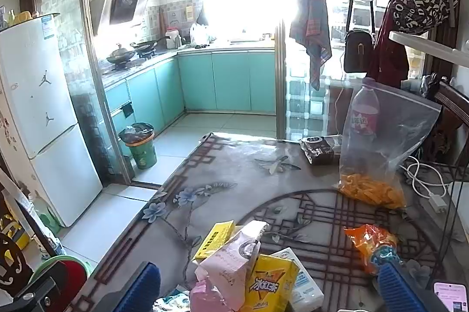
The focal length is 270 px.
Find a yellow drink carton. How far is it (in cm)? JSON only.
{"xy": [267, 297], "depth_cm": 34.1}
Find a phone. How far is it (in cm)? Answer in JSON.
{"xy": [451, 297], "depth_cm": 35.5}
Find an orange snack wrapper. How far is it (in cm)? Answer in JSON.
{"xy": [371, 243], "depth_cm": 43.2}
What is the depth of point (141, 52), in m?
2.268
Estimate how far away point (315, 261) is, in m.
0.463
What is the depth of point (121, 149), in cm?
179.0
